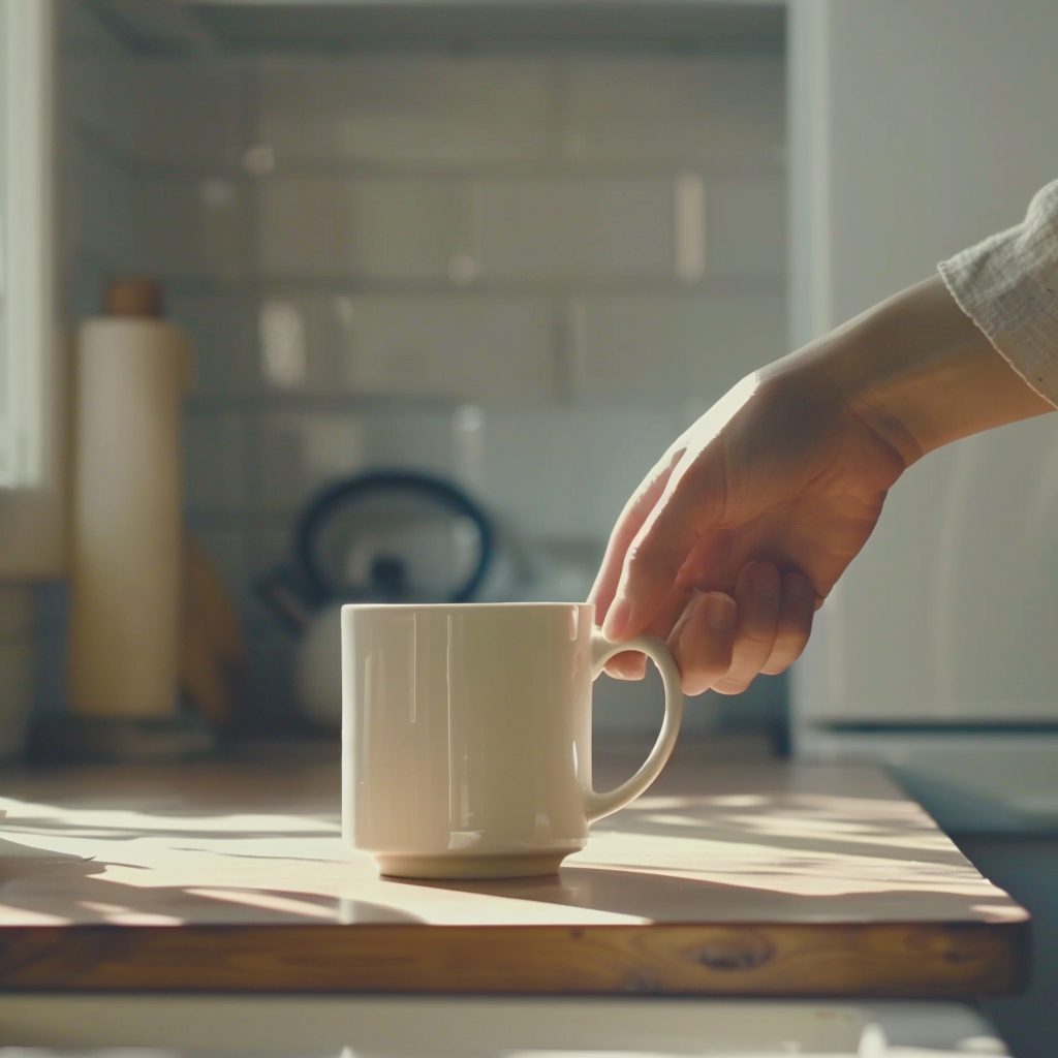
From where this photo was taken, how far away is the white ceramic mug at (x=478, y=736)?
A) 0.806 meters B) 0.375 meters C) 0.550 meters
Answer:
A
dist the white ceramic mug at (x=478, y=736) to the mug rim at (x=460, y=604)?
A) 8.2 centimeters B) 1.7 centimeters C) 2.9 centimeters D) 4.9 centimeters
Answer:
D
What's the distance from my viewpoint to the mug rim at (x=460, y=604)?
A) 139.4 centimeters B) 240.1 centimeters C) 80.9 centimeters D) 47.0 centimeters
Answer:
C
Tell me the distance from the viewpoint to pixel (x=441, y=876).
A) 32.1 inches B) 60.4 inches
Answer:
A
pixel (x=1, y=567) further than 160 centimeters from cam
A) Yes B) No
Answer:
B
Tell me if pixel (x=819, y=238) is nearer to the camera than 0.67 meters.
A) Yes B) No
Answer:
B
